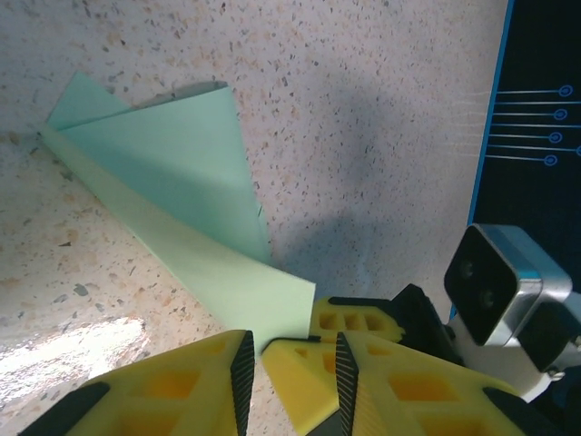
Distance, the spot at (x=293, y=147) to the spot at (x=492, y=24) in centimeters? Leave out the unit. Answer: 45.6
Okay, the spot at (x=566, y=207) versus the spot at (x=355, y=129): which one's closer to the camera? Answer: spot at (x=355, y=129)
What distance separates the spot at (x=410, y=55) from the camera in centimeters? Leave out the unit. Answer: 28.1
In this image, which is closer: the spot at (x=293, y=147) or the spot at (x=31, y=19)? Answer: spot at (x=31, y=19)
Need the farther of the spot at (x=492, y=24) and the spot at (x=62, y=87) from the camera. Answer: spot at (x=492, y=24)
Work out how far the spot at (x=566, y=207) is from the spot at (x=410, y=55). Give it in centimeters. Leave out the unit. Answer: 46.1
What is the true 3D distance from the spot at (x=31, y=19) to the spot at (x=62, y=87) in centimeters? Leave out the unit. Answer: 1.7
